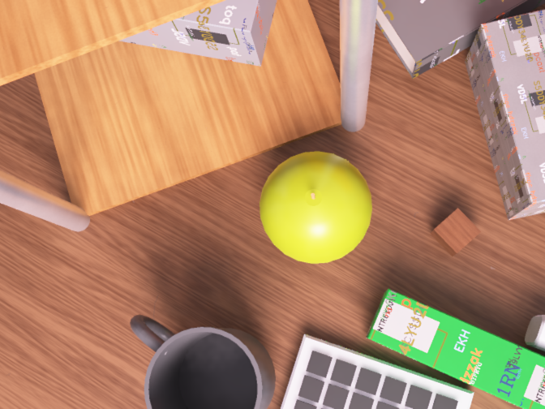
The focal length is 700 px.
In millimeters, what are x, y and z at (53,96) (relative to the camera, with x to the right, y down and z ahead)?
(-188, -93, 600)

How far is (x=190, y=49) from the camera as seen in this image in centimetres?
58.5

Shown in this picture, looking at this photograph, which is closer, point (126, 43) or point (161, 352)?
point (161, 352)

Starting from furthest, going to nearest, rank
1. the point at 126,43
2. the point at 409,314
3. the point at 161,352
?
the point at 126,43
the point at 409,314
the point at 161,352

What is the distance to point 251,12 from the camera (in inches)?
20.52

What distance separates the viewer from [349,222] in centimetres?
49.5

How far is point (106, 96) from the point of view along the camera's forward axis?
59.5 cm

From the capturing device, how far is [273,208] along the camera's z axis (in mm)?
502

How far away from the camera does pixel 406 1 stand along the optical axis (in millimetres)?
555

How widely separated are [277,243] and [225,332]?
0.082 metres

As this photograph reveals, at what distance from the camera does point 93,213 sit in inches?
22.86

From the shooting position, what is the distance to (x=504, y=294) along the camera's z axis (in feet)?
1.776

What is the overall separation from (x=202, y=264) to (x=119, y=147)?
121 millimetres

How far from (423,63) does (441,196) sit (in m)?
0.105

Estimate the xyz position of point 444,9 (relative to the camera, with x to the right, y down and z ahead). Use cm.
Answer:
(13.3, -15.1, 55.0)

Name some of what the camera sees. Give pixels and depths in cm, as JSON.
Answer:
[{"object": "block", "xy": [455, 232], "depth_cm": 52.9}, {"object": "mug", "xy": [204, 368], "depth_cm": 54.9}, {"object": "box", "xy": [542, 112], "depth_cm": 49.0}]

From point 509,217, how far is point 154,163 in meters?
0.285

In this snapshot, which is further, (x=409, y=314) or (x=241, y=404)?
(x=241, y=404)
